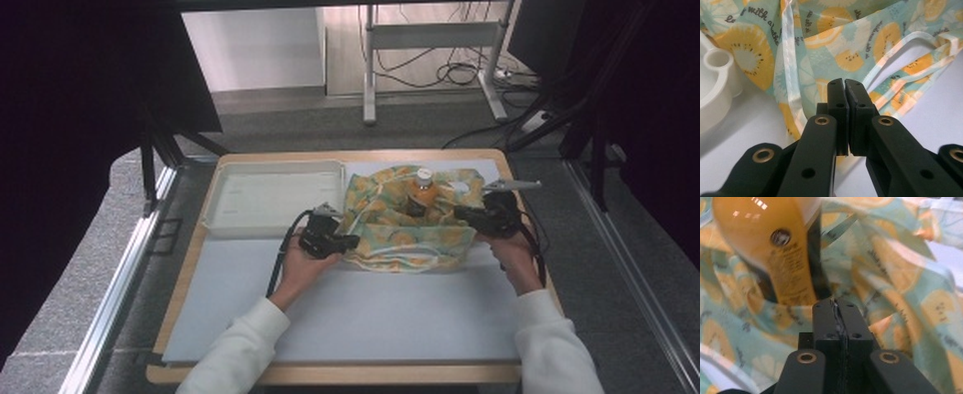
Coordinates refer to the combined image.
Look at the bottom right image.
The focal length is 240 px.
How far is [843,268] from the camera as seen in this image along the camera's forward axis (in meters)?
0.223

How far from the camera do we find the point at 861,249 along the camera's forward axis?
0.205 metres

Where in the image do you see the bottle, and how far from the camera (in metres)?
(768,234), 0.116 metres

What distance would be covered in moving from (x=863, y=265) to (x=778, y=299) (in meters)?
0.081

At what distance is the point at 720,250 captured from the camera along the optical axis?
210 millimetres

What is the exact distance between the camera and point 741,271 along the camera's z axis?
19.6 cm

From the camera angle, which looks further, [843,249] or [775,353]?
[843,249]

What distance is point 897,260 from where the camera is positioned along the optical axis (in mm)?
174

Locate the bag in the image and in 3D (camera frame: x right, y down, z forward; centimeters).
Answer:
(922, 306), at (5.5, 0.7, 15.0)

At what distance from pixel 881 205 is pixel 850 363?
13.3cm

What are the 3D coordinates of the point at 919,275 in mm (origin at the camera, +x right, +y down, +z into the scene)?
(58, -13, 164)

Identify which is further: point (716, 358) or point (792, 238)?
point (716, 358)

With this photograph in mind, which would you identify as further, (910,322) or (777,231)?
(910,322)

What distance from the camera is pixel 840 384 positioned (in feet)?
0.256

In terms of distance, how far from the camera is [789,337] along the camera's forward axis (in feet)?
0.563

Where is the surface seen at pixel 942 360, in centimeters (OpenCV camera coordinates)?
(6.0, 3.5, 13.3)

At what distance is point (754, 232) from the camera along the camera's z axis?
11.5cm

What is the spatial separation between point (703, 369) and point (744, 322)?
72 millimetres
